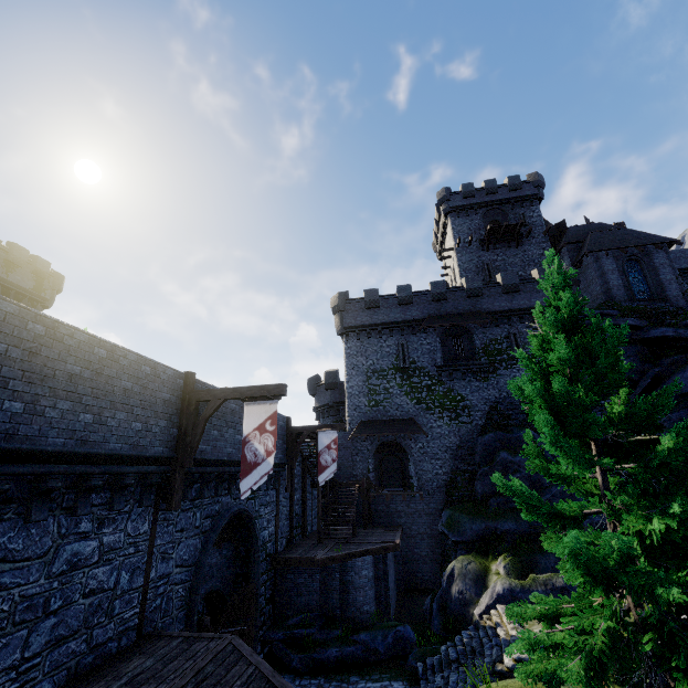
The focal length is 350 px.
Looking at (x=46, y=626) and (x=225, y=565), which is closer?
(x=46, y=626)

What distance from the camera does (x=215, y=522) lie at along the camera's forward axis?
42.6 ft

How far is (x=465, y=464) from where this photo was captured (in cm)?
2673

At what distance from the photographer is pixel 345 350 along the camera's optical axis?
3229 cm

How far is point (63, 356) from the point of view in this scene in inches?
286

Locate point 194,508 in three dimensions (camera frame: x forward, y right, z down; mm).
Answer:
(12002, -5040, 5569)

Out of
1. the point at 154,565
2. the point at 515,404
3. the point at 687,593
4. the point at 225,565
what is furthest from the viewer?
the point at 515,404

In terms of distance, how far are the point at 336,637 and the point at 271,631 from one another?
9.53 feet

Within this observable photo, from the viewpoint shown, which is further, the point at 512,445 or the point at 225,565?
the point at 512,445

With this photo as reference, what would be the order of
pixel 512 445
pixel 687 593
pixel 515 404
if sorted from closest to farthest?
pixel 687 593 → pixel 512 445 → pixel 515 404

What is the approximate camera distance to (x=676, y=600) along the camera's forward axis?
12.8 ft

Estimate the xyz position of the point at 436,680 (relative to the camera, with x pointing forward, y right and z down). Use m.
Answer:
(11.93, 3.10, 11.24)

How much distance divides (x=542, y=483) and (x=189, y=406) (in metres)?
22.2

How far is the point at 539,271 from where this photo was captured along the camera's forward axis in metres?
30.3

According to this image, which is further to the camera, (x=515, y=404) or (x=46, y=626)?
(x=515, y=404)

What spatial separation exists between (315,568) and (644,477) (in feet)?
53.9

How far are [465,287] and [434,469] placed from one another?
15626 millimetres

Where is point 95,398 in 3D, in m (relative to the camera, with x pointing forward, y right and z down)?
(7.92, -5.57, 1.21)

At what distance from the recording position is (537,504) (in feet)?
20.4

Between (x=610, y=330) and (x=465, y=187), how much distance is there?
133 ft

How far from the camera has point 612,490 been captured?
6311 millimetres

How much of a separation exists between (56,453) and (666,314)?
37275 millimetres

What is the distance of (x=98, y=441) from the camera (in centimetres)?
791
